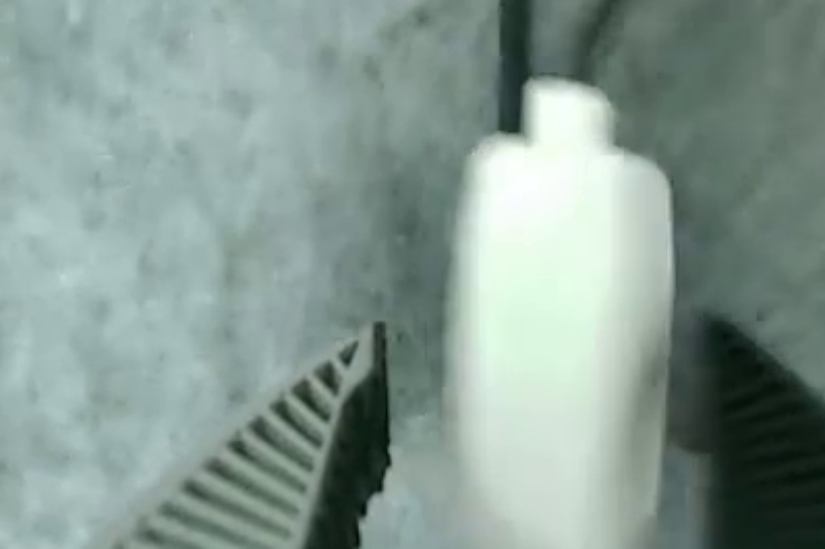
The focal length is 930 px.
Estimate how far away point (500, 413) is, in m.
0.108
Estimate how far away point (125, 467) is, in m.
0.132
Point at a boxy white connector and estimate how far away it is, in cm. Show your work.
Pixel: (562, 280)
Opposite edges: (451, 321), (668, 334)
Size in the image = √((668 - 451)² + (334 - 321)²) = 217 px
True size ≈ 2.6 cm
Distance = focal length × true size / size in the image = 930 × 2.6 / 217 = 11.1 cm
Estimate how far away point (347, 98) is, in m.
0.131
